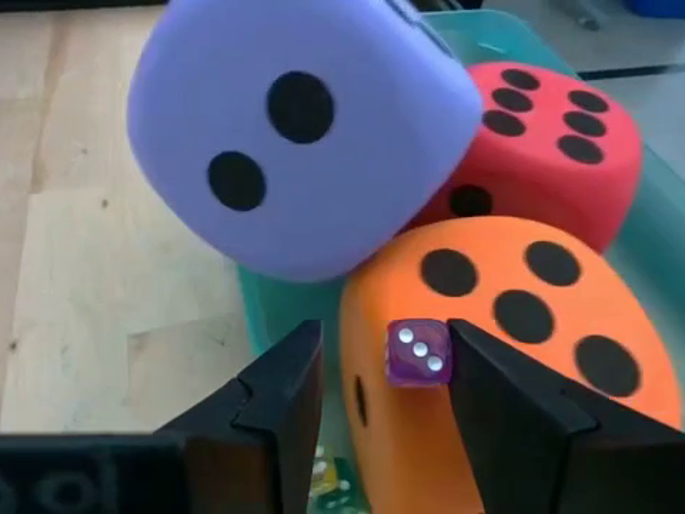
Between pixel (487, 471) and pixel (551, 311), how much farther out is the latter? 46 millimeters
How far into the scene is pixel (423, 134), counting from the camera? 116 millimeters
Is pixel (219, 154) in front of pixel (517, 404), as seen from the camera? no
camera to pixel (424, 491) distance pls 115 millimeters
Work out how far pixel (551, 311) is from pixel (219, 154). 99 millimeters
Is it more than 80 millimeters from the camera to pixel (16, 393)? yes
